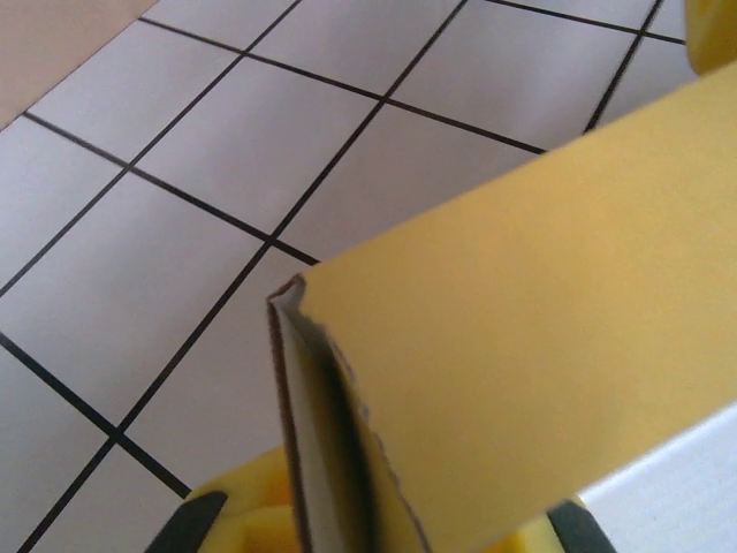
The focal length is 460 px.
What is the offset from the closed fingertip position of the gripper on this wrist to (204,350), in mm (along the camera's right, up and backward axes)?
(-68, 5, -93)

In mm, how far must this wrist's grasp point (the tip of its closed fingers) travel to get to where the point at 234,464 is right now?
92

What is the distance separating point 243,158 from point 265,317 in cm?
9.2

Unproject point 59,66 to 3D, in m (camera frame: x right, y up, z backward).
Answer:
(-0.192, 0.133, -0.281)

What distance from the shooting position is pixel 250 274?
20.1 cm

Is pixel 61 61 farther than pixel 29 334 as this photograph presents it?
Yes

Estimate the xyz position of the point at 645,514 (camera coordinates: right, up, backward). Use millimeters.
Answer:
(87, -73, -140)

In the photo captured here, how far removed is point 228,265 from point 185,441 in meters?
0.076

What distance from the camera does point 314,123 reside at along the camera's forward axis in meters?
0.240

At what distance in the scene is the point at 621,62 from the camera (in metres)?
0.232

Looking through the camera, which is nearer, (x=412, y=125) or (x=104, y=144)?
(x=412, y=125)

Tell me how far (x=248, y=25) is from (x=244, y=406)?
24.1cm

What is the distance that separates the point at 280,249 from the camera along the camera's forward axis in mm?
205

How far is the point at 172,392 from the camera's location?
180 mm

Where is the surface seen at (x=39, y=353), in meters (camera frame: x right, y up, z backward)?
(-0.142, -0.032, -0.196)

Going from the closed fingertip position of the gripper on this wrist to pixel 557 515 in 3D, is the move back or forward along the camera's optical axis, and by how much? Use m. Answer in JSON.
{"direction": "back", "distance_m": 0.034}

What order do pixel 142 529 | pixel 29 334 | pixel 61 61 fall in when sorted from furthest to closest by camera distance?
1. pixel 61 61
2. pixel 29 334
3. pixel 142 529

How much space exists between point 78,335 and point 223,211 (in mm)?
84

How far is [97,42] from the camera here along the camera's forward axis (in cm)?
29.4

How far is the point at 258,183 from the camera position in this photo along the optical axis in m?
0.225

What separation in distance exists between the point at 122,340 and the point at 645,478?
203mm

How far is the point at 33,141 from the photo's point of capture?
263mm

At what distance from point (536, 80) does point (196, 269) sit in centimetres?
19.4

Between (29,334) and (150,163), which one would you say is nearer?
(29,334)

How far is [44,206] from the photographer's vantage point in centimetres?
23.7

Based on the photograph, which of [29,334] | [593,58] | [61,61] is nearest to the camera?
[29,334]

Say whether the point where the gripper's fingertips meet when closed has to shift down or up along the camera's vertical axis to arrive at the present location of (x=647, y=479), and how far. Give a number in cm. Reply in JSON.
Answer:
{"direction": "down", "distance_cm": 3.0}
